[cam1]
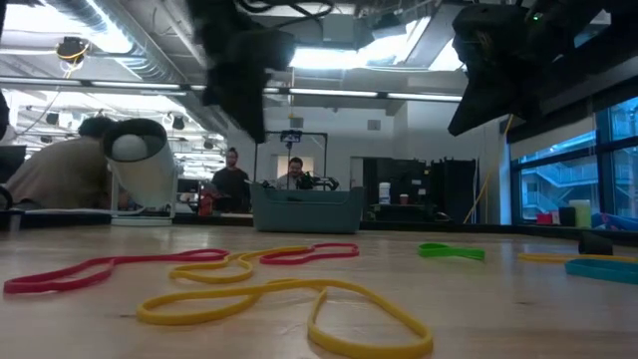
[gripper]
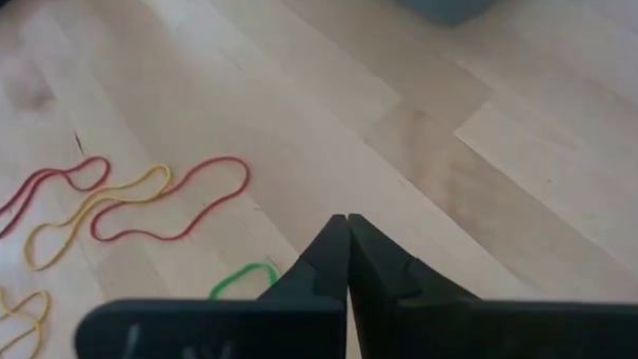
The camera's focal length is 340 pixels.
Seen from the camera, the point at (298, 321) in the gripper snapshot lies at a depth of 3.4 cm.
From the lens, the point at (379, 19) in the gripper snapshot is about 29.9 cm away.
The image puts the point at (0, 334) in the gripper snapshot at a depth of 27.2 cm.
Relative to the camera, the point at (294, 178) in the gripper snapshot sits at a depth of 26.4 cm.
